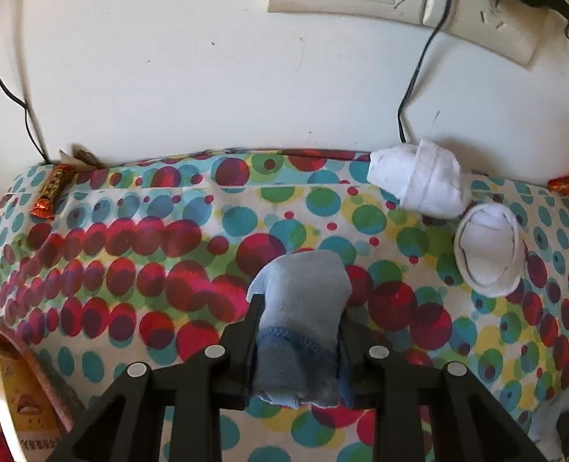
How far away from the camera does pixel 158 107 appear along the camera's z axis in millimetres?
169

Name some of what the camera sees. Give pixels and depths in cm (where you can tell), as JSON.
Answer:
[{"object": "light blue sock", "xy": [300, 291], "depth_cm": 9.7}, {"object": "spotted cloth", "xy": [130, 262], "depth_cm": 16.9}, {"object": "box", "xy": [15, 398]}]

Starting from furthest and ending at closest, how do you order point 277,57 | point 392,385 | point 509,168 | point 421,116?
point 509,168 > point 421,116 > point 277,57 > point 392,385

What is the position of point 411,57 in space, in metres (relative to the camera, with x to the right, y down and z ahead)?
(0.076, -0.106, 0.120)

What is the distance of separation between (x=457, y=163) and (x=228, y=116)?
0.163 meters

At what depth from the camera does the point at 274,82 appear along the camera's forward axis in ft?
0.495

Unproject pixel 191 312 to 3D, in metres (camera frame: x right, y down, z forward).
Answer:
(-0.058, 0.051, 0.151)

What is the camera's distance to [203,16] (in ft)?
0.355

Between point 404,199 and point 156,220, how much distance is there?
0.182 metres

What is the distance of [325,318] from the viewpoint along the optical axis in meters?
0.089

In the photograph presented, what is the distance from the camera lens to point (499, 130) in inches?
5.81

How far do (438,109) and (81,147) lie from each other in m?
0.327

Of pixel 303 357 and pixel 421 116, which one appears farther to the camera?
pixel 421 116

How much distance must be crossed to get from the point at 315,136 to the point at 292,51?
0.073m

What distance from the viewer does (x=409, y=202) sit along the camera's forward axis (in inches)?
6.39

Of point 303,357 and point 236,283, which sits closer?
point 303,357

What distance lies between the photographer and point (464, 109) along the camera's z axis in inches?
5.60

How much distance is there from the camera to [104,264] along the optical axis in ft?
0.557
